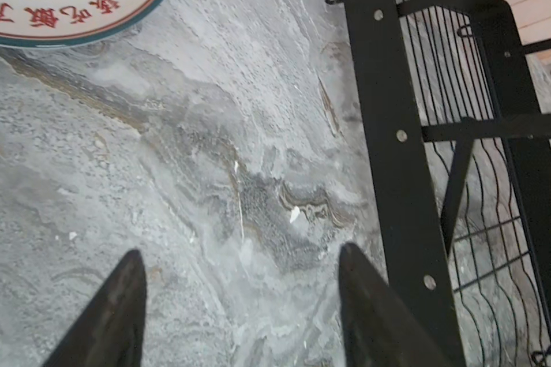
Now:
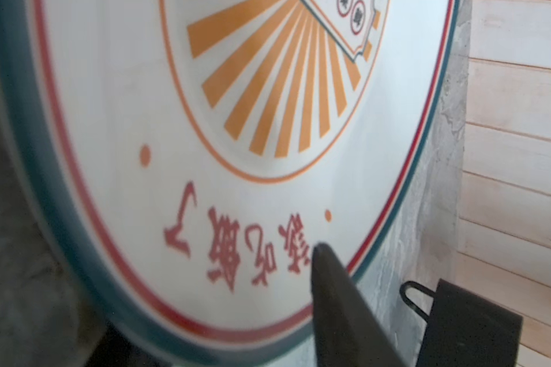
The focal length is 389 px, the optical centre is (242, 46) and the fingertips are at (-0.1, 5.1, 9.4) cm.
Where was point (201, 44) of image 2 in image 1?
out of view
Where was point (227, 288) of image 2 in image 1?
[49, 27]
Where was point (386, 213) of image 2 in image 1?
out of view
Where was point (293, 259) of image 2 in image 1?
[106, 9]
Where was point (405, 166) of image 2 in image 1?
out of view
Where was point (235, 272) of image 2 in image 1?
[55, 22]
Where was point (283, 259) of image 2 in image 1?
[97, 11]
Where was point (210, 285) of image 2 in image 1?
[35, 28]
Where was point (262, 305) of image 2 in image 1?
[82, 27]
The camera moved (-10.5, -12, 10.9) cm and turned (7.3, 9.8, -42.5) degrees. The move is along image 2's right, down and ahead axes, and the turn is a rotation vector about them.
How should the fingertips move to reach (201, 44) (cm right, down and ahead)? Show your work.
Match in image 1: out of view, so can't triangulate
Estimated depth ≈ 8.6 cm
Right of the camera = (x - centre x) × depth / focal length = (201 - 242) × 8.6 / 389 = -0.9 cm
Down from the camera = (y - centre y) × depth / focal length = (44 - 46) × 8.6 / 389 = 0.0 cm
From the fingertips = (right, down, depth) - fingertips = (-0.9, 0.0, 8.6) - (-0.1, 5.1, 9.4) = (-0.8, -5.1, -0.8) cm
Between the fingers? no
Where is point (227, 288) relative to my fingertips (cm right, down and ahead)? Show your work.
Match in image 1: (49, 27)
Lens distortion: small
Without the rotation = (49, 27) rotated by (-7.3, -9.8, 42.5) degrees = (22, -87)
Shift in y = -87 - 288 = -375 px
Pixels from centre = -87 - 46 = -133 px
Depth = (focal length × move down - pixels from centre × move ahead) / shift = (389 × (-12) - (-133) × 10.9) / (-375) = (-4668 - (-1449.7)) / (-375) = -3218.3 / (-375) = 8.6 cm
Right of the camera ≈ -0.3 cm
Down from the camera ≈ 5.0 cm
From the fingertips = (right, down, depth) - fingertips = (-0.3, 5.0, 8.6) - (-0.1, 5.1, 9.4) = (-0.2, -0.1, -0.8) cm
Between the fingers? yes
